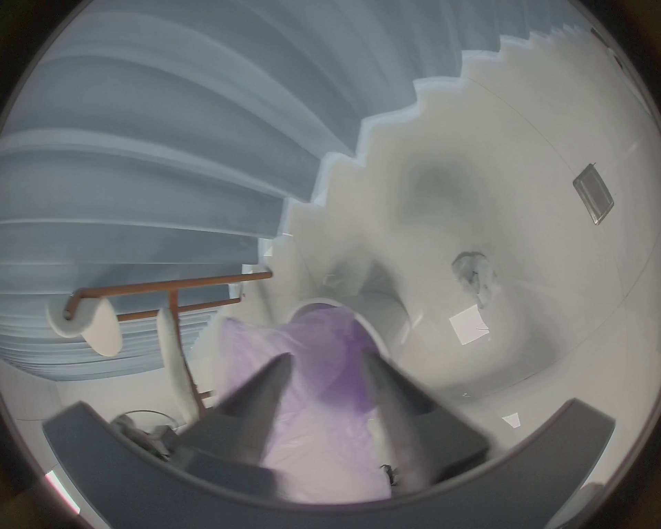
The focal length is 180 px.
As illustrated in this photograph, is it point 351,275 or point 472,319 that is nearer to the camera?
point 472,319

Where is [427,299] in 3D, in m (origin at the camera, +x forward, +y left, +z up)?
(0.394, -0.240, -0.080)

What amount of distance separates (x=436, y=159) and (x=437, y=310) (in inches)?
14.48

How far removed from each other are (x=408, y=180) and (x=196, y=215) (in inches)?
22.46

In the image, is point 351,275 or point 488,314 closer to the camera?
point 488,314

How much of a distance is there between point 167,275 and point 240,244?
34.0cm

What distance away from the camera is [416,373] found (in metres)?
0.403

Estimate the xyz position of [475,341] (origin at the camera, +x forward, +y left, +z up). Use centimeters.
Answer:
(32.2, -34.4, -17.7)

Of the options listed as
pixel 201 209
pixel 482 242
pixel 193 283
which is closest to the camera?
pixel 482 242

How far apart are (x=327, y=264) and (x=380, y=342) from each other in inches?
14.11

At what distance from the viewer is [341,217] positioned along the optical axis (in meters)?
0.527

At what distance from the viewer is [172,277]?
0.583 metres

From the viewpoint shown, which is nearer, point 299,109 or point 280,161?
point 299,109

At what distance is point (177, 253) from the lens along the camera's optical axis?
47.1 cm

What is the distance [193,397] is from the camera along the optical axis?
309mm

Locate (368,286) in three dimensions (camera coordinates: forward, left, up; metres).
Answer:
(0.487, -0.110, -0.056)

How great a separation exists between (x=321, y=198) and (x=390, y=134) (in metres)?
0.292

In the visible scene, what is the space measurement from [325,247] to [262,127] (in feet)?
1.253

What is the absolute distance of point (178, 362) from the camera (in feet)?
1.065

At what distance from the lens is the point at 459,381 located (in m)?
0.334

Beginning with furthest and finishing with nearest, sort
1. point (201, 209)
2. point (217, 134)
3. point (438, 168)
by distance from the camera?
point (201, 209) > point (438, 168) > point (217, 134)

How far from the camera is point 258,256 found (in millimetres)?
737

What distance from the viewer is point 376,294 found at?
452 millimetres
